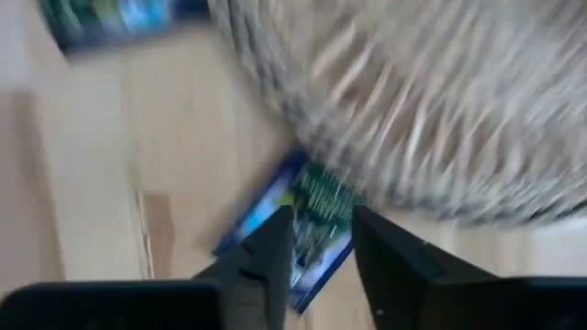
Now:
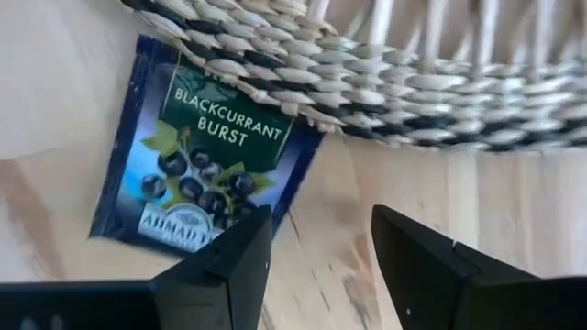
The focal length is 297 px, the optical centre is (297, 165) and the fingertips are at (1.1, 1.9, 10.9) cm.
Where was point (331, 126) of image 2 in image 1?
[382, 201]
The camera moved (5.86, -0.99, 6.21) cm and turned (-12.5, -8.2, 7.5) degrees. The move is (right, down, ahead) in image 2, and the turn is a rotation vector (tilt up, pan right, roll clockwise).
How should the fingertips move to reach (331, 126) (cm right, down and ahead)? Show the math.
In image 1: (382, 201)
Lens distortion: small
With the camera's turn undone = (382, 201) rotated by (12.5, 8.2, -7.5) degrees = (430, 121)
Shift in x = 430 − 331 = 99 px
Pixels from centre = 430 − 297 = 133 px
Depth = (focal length × move right − pixels from centre × move ahead) / shift = (297 × 5.86 − 133 × 6.21) / 99 = (1740.42 − 825.93) / 99 = 914.49 / 99 = 9.2 cm
Right of the camera = (x − centre x) × depth / focal length = (331 − 297) × 9.2 / 297 = 1.1 cm
Down from the camera = (y − centre y) × depth / focal length = (126 − 165) × 9.2 / 297 = -1.2 cm
From the fingertips = (right, down, depth) − fingertips = (1.1, -1.2, 9.2) − (1.1, 1.9, 10.9) = (0.0, -3.1, -1.7) cm
Is that point where the fingertips would close? no
